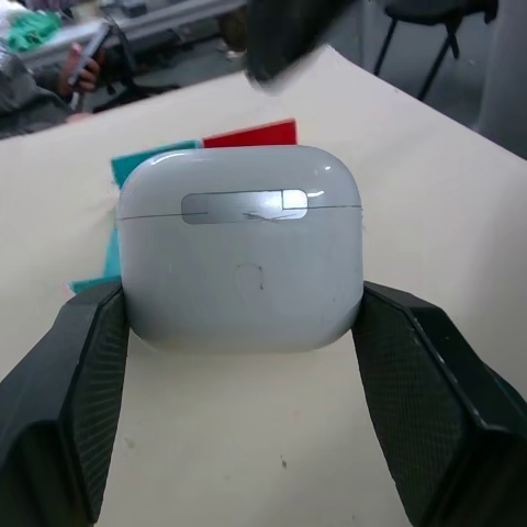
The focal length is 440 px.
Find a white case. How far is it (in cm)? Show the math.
Pixel: (238, 247)
Endpoints: (119, 251), (361, 247)
Size in pixels = sqrt((361 - 119)**2 + (251 - 247)**2) = 242 px
Actual size ~ 5.2 cm
Distance = focal length * actual size / size in pixels = 440 * 5.2 / 242 = 9.5 cm
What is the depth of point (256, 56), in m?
0.114
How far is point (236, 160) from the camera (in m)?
0.090
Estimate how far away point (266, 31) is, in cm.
11.1
